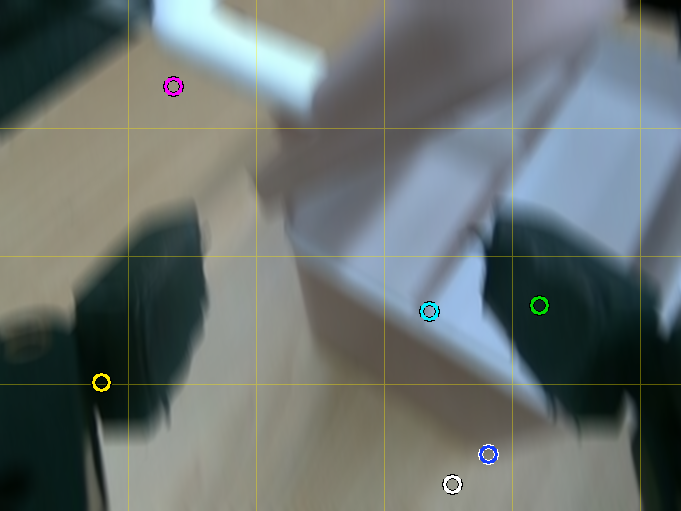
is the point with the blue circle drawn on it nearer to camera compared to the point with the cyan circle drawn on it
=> No
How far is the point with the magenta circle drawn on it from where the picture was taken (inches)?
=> It's 17.3 in away.
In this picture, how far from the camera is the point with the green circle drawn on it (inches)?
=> The point with the green circle drawn on it sits about 3.5 in away.
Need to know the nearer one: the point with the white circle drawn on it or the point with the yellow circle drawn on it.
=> The point with the yellow circle drawn on it sits closer.
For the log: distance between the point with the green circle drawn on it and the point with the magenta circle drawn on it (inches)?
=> 17.4 in
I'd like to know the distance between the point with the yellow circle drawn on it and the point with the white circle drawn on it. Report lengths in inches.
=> It's about 9.9 in.
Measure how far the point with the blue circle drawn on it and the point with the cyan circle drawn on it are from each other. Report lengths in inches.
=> About 5.2 in apart.
